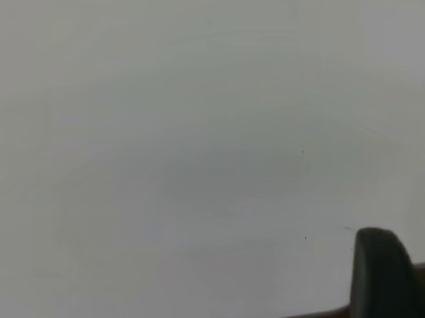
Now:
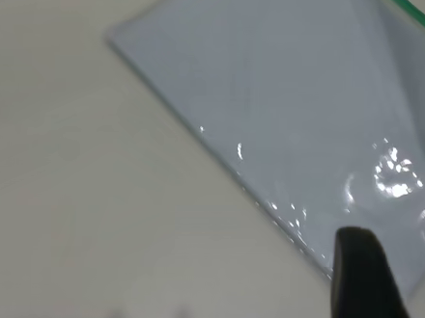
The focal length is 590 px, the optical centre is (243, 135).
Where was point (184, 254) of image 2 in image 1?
[360, 21]
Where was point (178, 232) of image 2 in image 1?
[359, 6]
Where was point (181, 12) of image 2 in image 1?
out of view
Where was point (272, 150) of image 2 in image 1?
out of view
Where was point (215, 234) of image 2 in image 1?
[389, 13]
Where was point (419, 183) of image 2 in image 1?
out of view
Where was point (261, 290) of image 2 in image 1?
[419, 57]
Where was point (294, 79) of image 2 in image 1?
out of view
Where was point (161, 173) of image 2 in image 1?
out of view
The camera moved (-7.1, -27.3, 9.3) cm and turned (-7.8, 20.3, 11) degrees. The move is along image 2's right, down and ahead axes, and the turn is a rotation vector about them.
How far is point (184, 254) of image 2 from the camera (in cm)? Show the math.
Same point in image 1: (360, 21)
Lens distortion: small
With the camera's turn undone = (360, 21) rotated by (7.8, -20.3, -11) degrees = (117, -66)
Parallax in y = -66 − 254 = -320 px
Pixels from centre = -66 − 135 = -201 px
Depth = (focal length × move down − pixels from centre × move ahead) / parallax = (590 × (-27.3) − (-201) × 9.3) / (-320) = (-16107 − (-1869.3)) / (-320) = -14237.7 / (-320) = 44.5 cm
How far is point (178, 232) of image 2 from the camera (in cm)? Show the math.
Same point in image 1: (359, 6)
Lens distortion: small
With the camera's turn undone = (359, 6) rotated by (7.8, -20.3, -11) degrees = (113, -82)
Parallax in y = -82 − 232 = -314 px
Pixels from centre = -82 − 135 = -217 px
Depth = (focal length × move down − pixels from centre × move ahead) / parallax = (590 × (-27.3) − (-217) × 9.3) / (-314) = (-16107 − (-2018.1)) / (-314) = -14088.9 / (-314) = 44.9 cm
